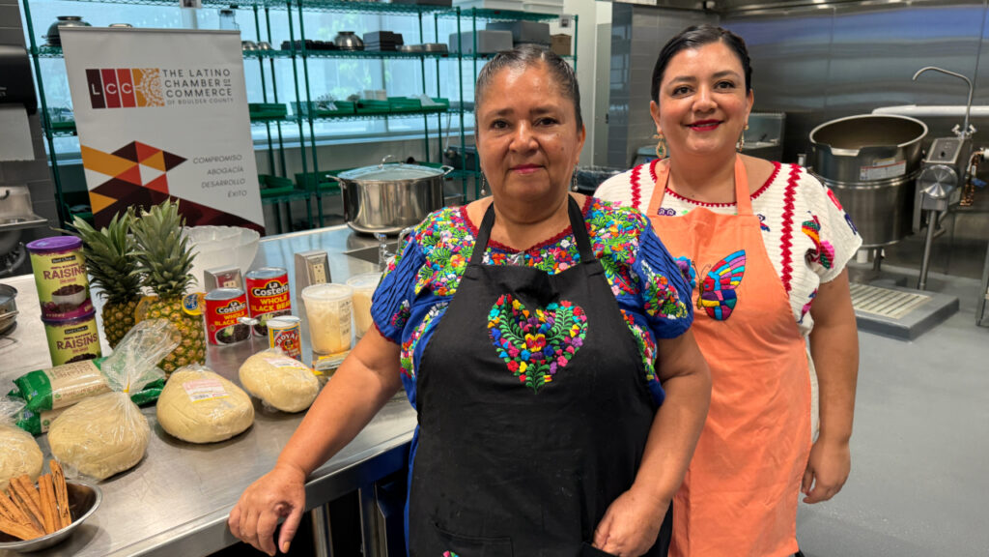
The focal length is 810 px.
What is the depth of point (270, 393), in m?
1.49
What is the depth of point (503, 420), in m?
1.26
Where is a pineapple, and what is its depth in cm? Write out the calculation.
Location: (168, 279)
Endpoints: (155, 206), (186, 365)
Size in pixels = √((186 − 155)² + (365 − 206)²) = 162 px
Real size ≈ 32.0 cm
Depth = focal length × real size / size in pixels = 810 × 32.0 / 162 = 160.0 cm
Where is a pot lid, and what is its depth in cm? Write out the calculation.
Location: (390, 172)
Endpoints: (337, 174), (442, 170)
Size in pixels = √((442 − 337)² + (174 − 170)²) = 105 px
Real size ≈ 33.2 cm
Depth = focal length × real size / size in pixels = 810 × 33.2 / 105 = 256.1 cm
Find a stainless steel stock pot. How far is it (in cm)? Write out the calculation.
Location: (390, 195)
Endpoints: (343, 204), (442, 187)
Size in pixels = √((442 − 343)² + (204 − 187)²) = 100 px
Real size ≈ 31.1 cm
Depth = focal length × real size / size in pixels = 810 × 31.1 / 100 = 251.9 cm
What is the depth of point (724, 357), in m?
1.57
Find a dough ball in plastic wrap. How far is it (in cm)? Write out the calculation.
Location: (99, 435)
Endpoints: (48, 444), (149, 427)
Size in pixels = √((149 − 48)² + (444 − 427)²) = 102 px
Real size ≈ 16.6 cm
Depth = focal length × real size / size in pixels = 810 × 16.6 / 102 = 131.8 cm
